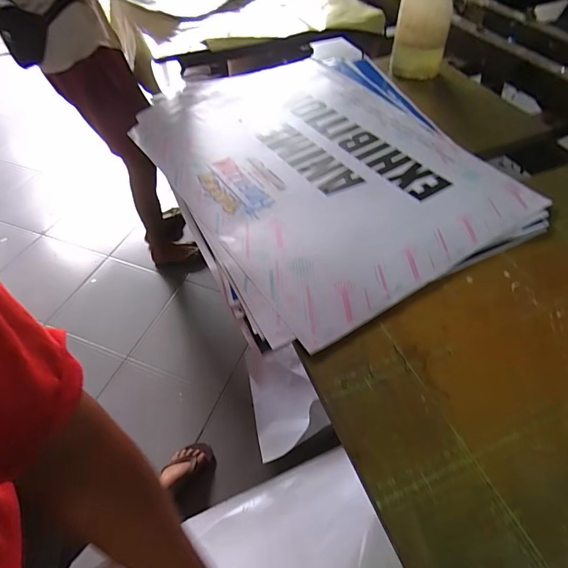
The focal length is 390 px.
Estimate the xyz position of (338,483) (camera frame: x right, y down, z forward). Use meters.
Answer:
(0.101, 0.371, 0.731)

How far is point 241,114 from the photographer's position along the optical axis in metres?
0.780

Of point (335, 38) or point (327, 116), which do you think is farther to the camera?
point (335, 38)

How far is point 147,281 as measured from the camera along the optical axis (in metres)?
1.744

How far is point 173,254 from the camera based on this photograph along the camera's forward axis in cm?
176.4

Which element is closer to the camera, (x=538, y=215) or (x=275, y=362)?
(x=538, y=215)

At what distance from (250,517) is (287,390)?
0.600 meters

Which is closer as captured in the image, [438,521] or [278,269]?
[438,521]

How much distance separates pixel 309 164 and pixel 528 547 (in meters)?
0.547

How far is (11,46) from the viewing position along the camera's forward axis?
1.026m

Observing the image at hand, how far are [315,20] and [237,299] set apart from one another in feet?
3.396

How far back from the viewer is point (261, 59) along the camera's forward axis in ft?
3.514

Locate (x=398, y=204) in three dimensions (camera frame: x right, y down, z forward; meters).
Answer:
(0.165, -0.114, 0.564)

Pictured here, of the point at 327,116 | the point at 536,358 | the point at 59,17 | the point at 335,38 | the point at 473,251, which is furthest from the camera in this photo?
the point at 335,38

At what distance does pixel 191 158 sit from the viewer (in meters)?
0.681

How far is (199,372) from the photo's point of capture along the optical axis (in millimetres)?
1455

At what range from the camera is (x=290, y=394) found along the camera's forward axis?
1.317 m

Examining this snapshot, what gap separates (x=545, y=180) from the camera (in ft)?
1.989

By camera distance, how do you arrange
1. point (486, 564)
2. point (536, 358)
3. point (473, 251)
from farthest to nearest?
1. point (473, 251)
2. point (536, 358)
3. point (486, 564)

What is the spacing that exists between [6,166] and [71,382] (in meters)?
2.567

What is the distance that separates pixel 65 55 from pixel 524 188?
1105mm

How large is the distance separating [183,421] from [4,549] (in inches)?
37.78

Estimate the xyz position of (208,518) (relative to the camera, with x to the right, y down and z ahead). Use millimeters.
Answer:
(-147, 456, 762)
